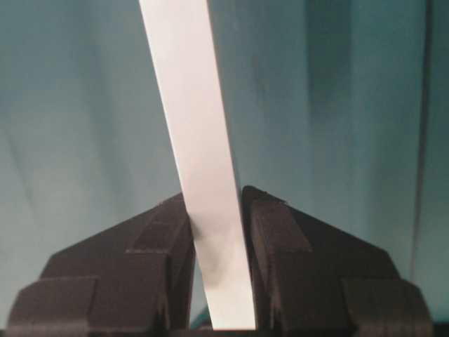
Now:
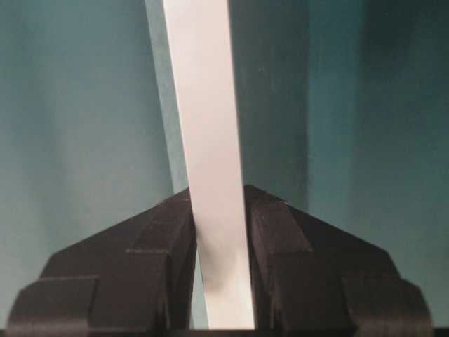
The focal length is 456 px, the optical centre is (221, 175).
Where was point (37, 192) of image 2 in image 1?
[89, 108]
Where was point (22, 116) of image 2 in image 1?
[80, 57]
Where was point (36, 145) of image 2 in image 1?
[88, 76]
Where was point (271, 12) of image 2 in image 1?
out of view
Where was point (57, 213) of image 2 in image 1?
[101, 122]
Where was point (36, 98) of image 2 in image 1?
[88, 45]
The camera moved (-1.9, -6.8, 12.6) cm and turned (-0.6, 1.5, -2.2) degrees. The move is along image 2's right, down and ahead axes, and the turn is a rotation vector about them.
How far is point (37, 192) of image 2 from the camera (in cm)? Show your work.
Same point in image 1: (89, 108)
Lens distortion: small
With the camera's turn undone = (89, 108) rotated by (0.6, -1.5, 2.2) degrees = (79, 97)
Parallax in y = 97 - 192 = -95 px
Pixels from centre = 97 - 175 = -78 px
Depth = (focal length * move down - pixels from centre * move ahead) / parallax = (456 * (-6.8) - (-78) * 12.6) / (-95) = (-3100.8 - (-982.8)) / (-95) = -2118 / (-95) = 22.3 cm
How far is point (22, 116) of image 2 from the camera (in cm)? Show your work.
Same point in image 1: (80, 57)
Lens distortion: small
With the camera's turn undone = (80, 57) rotated by (0.6, -1.5, 2.2) degrees = (71, 45)
Parallax in y = 45 - 116 = -71 px
Pixels from centre = 45 - 175 = -130 px
Depth = (focal length * move down - pixels from centre * move ahead) / parallax = (456 * (-6.8) - (-130) * 12.6) / (-71) = (-3100.8 - (-1638)) / (-71) = -1462.8 / (-71) = 20.6 cm
